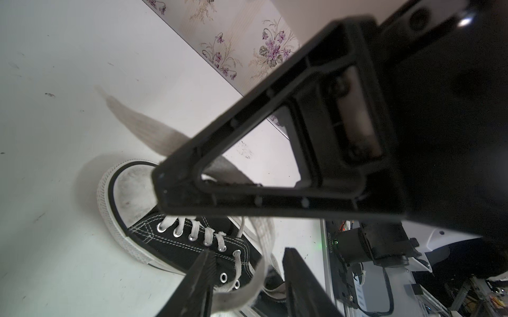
Is the crossed lacing located at (x=233, y=283) within 3 inches of the gripper's fingertips, taking the shortest straight path? Answer yes or no.
=> no
With fingertips that can travel 9 inches in a straight line, would the gripper fail to reach the shoe located at (x=164, y=241)? Answer yes or no.
=> no
